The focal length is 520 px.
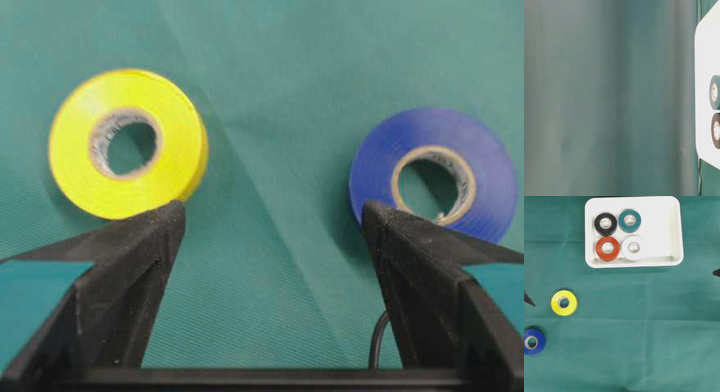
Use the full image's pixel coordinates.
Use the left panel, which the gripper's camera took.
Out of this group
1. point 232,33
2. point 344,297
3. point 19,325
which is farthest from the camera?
point 232,33

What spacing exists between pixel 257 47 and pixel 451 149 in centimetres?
11.1

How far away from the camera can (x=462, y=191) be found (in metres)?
0.240

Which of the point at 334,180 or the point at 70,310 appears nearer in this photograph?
the point at 70,310

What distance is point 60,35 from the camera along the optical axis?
283mm

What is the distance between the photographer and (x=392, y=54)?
10.57 inches

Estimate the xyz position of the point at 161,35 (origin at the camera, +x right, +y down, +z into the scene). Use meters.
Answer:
(-0.050, -0.085, 0.279)

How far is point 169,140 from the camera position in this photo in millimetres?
249

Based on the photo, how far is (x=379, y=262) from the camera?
0.147 meters

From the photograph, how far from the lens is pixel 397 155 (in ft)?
0.790

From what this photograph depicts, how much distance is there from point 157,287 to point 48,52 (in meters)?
0.193

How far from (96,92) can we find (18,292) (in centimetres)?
18.1

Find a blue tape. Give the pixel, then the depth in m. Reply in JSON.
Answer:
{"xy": [435, 173], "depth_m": 0.254}

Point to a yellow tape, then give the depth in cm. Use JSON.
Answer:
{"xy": [127, 143], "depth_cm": 27.0}

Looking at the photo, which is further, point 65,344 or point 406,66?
point 406,66

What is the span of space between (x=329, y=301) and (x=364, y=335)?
0.022 meters

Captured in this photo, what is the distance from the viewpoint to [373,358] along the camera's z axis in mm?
241

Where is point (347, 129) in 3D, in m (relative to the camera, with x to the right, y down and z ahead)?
(0.047, -0.032, 0.263)

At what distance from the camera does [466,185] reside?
23.7 centimetres
